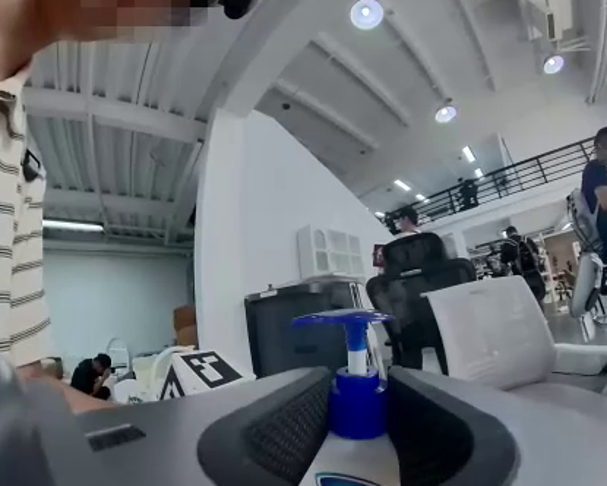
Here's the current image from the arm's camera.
Q1. I want to know how far the point at column 421, row 120 is from the camera. Reply in plain English.
A1. Looks like 5.11 m.

Q2. How distant is the point at column 508, row 347 from the point at column 421, row 120? Reply in plain English.
A2. They're about 6.43 m apart.

Q3. What's the distance from my viewpoint to the point at column 250, row 300? Reply in plain English.
A3. About 1.22 m.

Q4. what is distance of the point at column 275, row 218 to the camera
Reply in plain English.
A4. I'd say 2.63 m.

Q5. depth of the point at column 508, row 347
Reply in plain English.
A5. Close to 0.51 m.

Q6. What is the depth value of the point at column 558, row 179? Reply in plain English.
A6. The camera is 2.67 m from the point at column 558, row 179.

Q7. i need the depth for the point at column 476, row 106
Reply in plain English.
A7. The camera is 4.10 m from the point at column 476, row 106.

